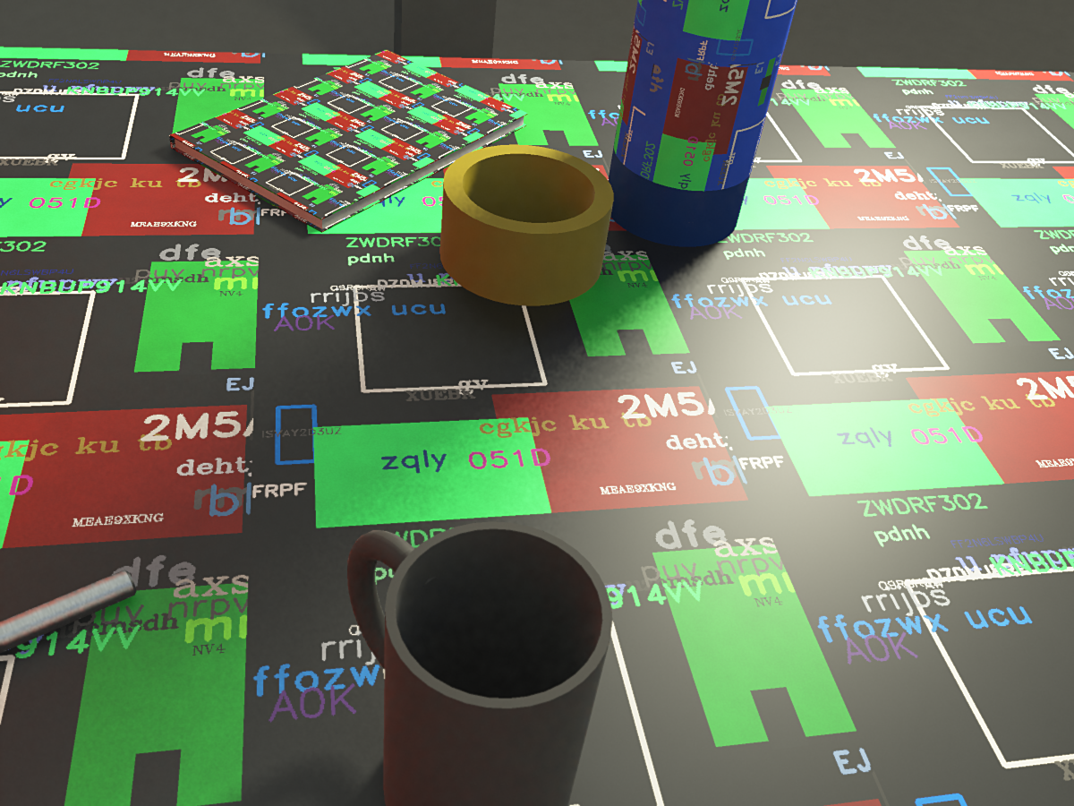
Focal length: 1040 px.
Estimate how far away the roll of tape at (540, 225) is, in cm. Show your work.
Physical size: about 9.4 cm
Endpoints: (441, 220), (608, 229)
Size in pixels = sqrt((608 - 441)^2 + (229 - 220)^2) = 167 px
Distance from the camera = focal length * physical size / size in pixels = 1040 * 9.4 / 167 = 58.5 cm
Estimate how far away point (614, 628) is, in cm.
43.1
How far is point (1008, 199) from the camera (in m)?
0.744
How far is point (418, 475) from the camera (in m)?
0.484
